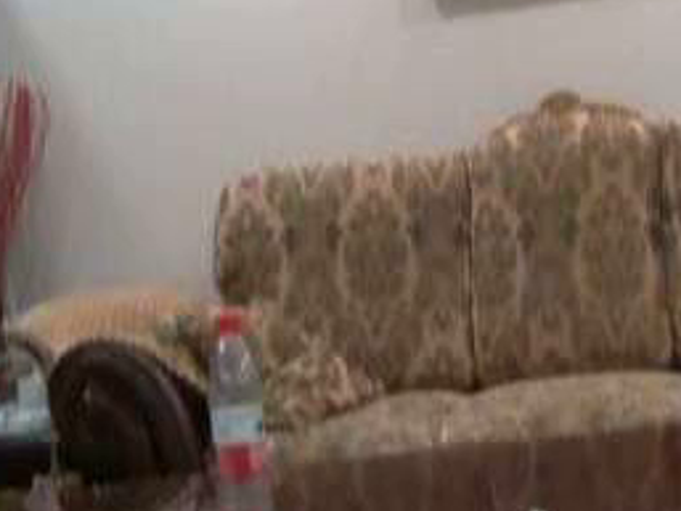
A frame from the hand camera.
Query: depth of the point at (486, 38)
Give it in feet. Tell me briefly.
Result: It's about 8.5 feet away.
Query: Find the distance between the point at (210, 295) and the camera. Give it in feet. Tell me briefly.
Result: It's 9.2 feet away.
Query: What is the direct line distance between the point at (486, 38) and the point at (594, 321) in feet? Tell me briefly.
Result: About 2.6 feet.
Query: Depth of the point at (462, 308) from the viewer in feet? Tell me briefly.
Result: Approximately 7.5 feet.
Query: How far is the point at (27, 41) away from the point at (462, 308) in feet? Tell me briefly.
Result: They're about 5.3 feet apart.
Query: How far off is the point at (27, 41) from whoever took this picture in feet? Tell me briefly.
Result: It's 10.0 feet away.
Query: How far does the camera sit from the point at (594, 321) in feet? Tell me briefly.
Result: 7.0 feet or so.
